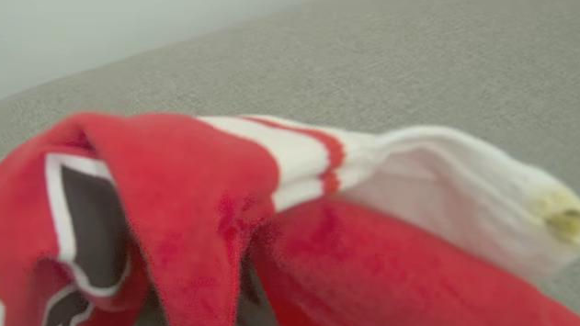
Let me know the depth of the point at (x=462, y=103). A rough figure will do. Don't use digits.
Twelve inches.
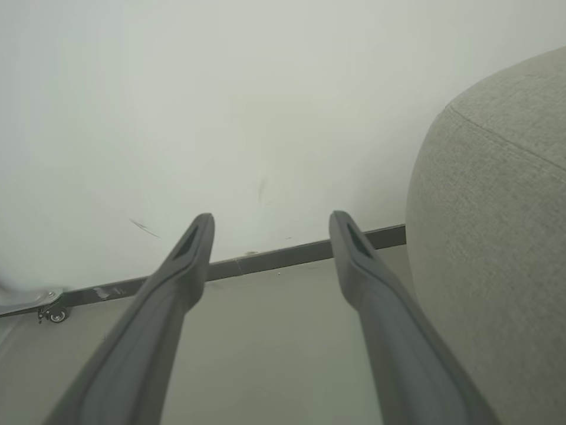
Let me know the depth of the point at (x=180, y=163). A rough figure will do. Don't use digits.
Twenty inches.
